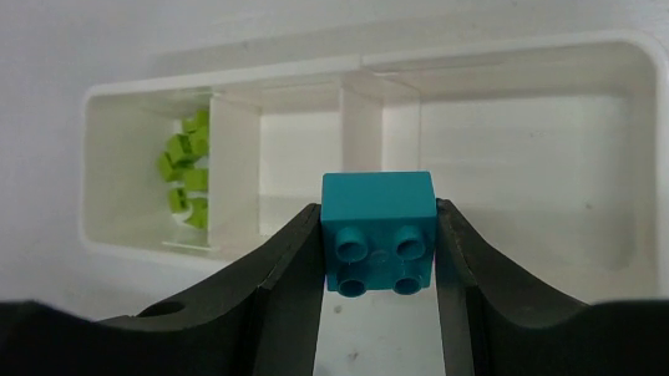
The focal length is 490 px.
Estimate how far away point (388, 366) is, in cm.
26.0
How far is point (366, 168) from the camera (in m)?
0.245
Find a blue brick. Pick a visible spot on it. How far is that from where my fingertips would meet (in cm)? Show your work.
Where the fingertips would meet: pixel (381, 212), depth ≈ 14.9 cm
Blue brick: pixel (378, 214), depth ≈ 13.0 cm
Forward = object depth - fingertip depth = 13.0 - 14.9 = -1.9 cm
Right of the fingertips ≈ 0.0 cm
Down from the fingertips ≈ -0.2 cm
Straight-line distance = sqrt(forward^2 + right^2 + down^2) = sqrt((-1.9)^2 + 0.0^2 + (-0.2)^2) = 1.9 cm
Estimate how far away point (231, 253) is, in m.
0.262
